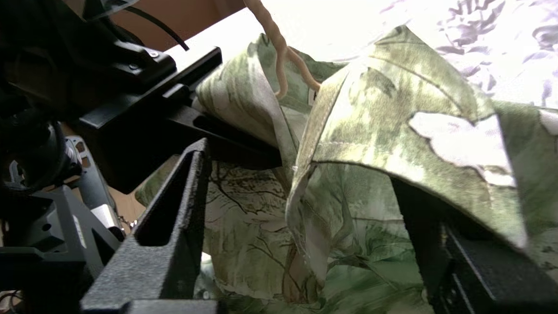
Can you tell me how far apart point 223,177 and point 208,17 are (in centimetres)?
177.4

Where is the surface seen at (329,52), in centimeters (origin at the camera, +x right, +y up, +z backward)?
(11.3, 23.1, -69.9)

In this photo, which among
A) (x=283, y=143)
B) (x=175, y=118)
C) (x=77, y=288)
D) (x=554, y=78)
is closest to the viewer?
(x=283, y=143)

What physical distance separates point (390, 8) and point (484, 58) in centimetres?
23.8

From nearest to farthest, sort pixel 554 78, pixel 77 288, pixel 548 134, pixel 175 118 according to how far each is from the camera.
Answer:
pixel 548 134 < pixel 175 118 < pixel 77 288 < pixel 554 78

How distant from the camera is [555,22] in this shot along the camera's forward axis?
62.7 cm

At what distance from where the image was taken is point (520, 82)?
1.889 feet

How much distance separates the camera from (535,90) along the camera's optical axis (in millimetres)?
560

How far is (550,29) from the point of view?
2.037 ft

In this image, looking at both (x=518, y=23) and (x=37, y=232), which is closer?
(x=37, y=232)

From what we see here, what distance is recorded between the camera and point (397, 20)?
0.714 meters

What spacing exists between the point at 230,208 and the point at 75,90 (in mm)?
122

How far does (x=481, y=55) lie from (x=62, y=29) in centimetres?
70.5

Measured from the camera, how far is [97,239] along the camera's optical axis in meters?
0.394

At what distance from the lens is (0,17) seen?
17.9 centimetres

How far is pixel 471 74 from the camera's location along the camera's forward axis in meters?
0.607

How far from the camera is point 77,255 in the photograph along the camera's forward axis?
11.45 inches

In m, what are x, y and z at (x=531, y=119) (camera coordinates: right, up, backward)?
(0.094, 0.014, -0.117)

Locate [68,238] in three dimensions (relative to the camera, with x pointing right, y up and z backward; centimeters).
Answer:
(-20.3, -7.8, -29.7)

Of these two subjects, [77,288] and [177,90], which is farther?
[77,288]

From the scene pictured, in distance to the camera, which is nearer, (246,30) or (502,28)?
(502,28)

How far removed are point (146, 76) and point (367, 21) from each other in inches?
26.42

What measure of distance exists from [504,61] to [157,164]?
685mm
